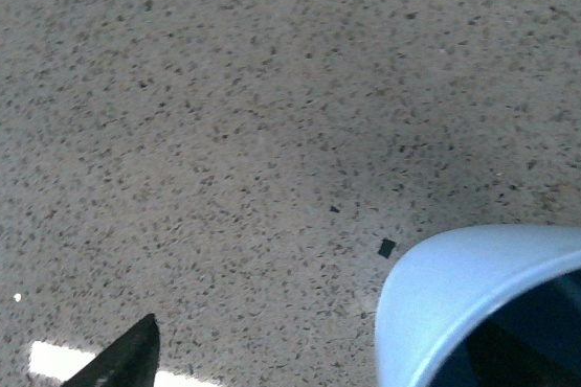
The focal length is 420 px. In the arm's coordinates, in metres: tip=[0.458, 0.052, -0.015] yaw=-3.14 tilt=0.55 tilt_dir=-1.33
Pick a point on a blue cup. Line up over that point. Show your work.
Blue cup: at (427, 310)
Spot straight below the gripper: (313, 296)
Error right in the picture ≈ 0.024 m
Error up in the picture ≈ 0.009 m, ignoring height (the point only appears below the landing spot because of the viewpoint)
Picture right, in the arm's axes = (cos(yaw), sin(yaw)) = (cos(-3.14), sin(-3.14)) = (-1.000, -0.002)
Picture up, in the arm's axes = (-sin(yaw), cos(yaw)) = (0.002, -1.000)
Move = error right × picture right + error up × picture up = 0.024 × (-1.000, -0.002) + 0.009 × (0.002, -1.000) = (-0.024, -0.009) m
New position = tip + move = (0.458, 0.052) + (-0.024, -0.009) = (0.434, 0.043) m
Distance to move = √((-0.024)² + (-0.009)²) = 0.026 m
Already lined up (within 0.02 m)? 0.026 ≥ 0.02, so no
